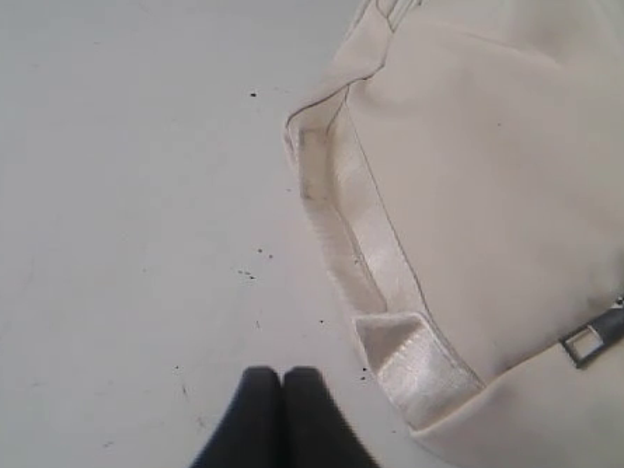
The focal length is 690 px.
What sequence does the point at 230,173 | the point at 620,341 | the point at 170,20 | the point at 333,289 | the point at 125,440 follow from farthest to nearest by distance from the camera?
the point at 170,20 → the point at 230,173 → the point at 333,289 → the point at 125,440 → the point at 620,341

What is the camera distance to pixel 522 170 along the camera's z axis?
0.868ft

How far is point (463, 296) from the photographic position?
0.824 feet

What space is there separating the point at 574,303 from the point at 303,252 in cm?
14.1

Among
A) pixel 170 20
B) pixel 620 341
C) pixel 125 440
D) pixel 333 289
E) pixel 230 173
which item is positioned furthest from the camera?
pixel 170 20

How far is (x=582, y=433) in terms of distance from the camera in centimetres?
21.9

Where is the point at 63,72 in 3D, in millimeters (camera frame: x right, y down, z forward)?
(-174, -114, 477)

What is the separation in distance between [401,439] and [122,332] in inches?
4.98

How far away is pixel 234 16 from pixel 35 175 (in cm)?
22.8

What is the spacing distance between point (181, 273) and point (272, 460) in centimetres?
24.6

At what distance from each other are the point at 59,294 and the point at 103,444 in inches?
3.39

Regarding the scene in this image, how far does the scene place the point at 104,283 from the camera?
32.1 cm

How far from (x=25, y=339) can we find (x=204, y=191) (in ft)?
0.405

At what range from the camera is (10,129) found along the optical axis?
0.422 m

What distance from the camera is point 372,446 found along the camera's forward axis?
260 millimetres

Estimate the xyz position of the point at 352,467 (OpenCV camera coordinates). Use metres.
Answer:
(0.005, 0.028, 0.084)

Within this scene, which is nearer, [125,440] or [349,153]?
[125,440]

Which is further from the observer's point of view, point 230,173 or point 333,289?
point 230,173

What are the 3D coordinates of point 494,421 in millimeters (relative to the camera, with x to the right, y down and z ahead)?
(61, 62, 236)

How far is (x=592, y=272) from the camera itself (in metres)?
0.226

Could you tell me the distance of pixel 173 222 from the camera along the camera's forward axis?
1.164 feet

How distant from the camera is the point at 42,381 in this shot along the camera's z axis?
27.9 centimetres

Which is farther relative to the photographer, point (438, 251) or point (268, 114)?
point (268, 114)
